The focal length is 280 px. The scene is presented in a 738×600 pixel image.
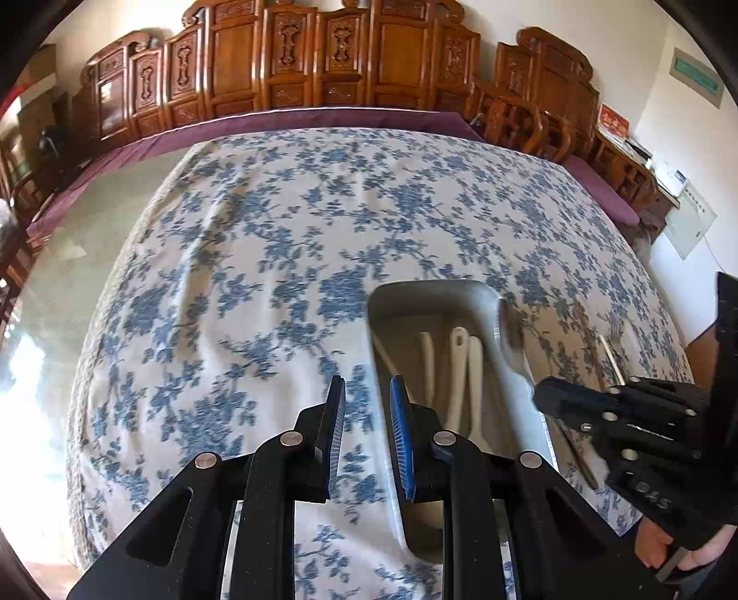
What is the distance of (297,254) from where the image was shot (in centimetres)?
31.0

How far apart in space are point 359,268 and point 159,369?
236 mm

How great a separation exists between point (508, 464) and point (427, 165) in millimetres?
504

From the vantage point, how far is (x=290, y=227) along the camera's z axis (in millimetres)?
333

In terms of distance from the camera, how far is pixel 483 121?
2.938ft

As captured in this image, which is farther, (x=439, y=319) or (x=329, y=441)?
(x=439, y=319)

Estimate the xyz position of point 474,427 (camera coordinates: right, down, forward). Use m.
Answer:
(0.090, 0.096, 0.216)

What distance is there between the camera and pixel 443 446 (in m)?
0.07

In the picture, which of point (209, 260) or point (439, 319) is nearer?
point (439, 319)

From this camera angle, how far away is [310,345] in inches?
9.90

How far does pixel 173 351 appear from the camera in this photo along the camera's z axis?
22.9 cm

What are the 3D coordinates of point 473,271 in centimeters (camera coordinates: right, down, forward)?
(12.6, -5.1, 32.2)

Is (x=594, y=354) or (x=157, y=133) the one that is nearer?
(x=594, y=354)

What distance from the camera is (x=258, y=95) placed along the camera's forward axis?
873 mm

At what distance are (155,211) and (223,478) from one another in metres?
0.47

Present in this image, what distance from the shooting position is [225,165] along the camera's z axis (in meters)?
0.42

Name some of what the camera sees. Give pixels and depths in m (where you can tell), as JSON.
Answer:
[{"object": "white spoons", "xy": [459, 369], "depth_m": 0.243}, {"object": "fork", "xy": [616, 328]}, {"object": "pale chopstick", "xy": [611, 356], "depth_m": 0.267}, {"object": "tray", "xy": [429, 289], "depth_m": 0.246}, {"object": "metal spoon", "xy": [510, 342]}]

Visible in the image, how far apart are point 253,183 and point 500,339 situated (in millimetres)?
404
